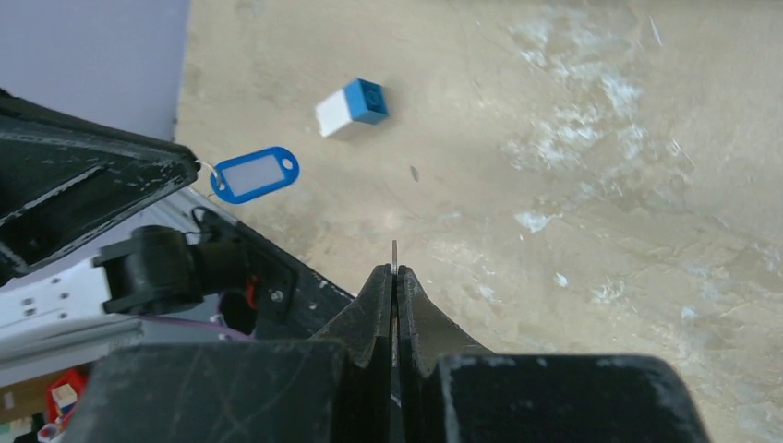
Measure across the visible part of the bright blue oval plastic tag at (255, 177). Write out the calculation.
Real size ≈ 2.1 cm
Opposite edges: (248, 154), (262, 196)
Apparent size = √((262 − 248)² + (196 − 154)²) = 44 px
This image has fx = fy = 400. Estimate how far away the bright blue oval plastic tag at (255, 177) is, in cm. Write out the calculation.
Depth = focal length × real size / apparent size = 400 × 2.1 / 44 = 19.1 cm
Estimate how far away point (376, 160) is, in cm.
38.1
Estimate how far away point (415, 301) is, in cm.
10.5
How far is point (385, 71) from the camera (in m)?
0.37
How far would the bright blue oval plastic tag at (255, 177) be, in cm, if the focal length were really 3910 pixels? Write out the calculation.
Depth = focal length × real size / apparent size = 3910 × 2.1 / 44 = 186.6 cm
